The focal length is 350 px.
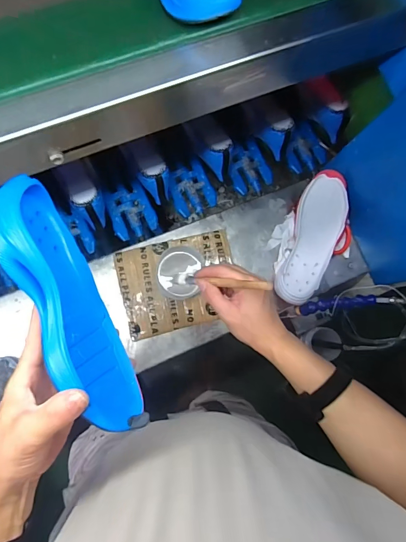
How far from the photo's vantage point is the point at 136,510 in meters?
0.29

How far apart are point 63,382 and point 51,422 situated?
0.100 ft

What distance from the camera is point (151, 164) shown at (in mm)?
726

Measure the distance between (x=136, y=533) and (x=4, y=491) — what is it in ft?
0.38

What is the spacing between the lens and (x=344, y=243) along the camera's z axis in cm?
78.5

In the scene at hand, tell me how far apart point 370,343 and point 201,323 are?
0.42 meters

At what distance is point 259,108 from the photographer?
0.81 meters

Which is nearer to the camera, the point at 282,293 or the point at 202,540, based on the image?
the point at 202,540

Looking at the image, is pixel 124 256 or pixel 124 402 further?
pixel 124 256

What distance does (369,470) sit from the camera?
1.297 feet

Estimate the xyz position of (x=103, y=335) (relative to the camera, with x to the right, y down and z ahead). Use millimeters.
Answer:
(-105, 67, 363)

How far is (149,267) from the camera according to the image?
0.71m

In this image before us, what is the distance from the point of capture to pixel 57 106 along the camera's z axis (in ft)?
1.11

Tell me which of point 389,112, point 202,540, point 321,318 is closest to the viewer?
point 202,540

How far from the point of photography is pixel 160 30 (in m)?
0.37

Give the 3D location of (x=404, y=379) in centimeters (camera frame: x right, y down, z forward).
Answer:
(99.6, 53.8, 182.4)

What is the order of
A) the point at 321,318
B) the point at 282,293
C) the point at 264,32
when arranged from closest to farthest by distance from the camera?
the point at 264,32, the point at 282,293, the point at 321,318

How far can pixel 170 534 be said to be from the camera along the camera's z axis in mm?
260

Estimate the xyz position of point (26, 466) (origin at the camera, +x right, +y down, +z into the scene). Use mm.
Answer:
(-147, 162, 284)

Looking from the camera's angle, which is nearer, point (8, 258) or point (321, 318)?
point (8, 258)

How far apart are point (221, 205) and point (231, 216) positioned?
0.476 ft

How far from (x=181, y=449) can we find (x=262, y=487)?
0.09m

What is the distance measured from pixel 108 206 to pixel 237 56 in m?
0.47
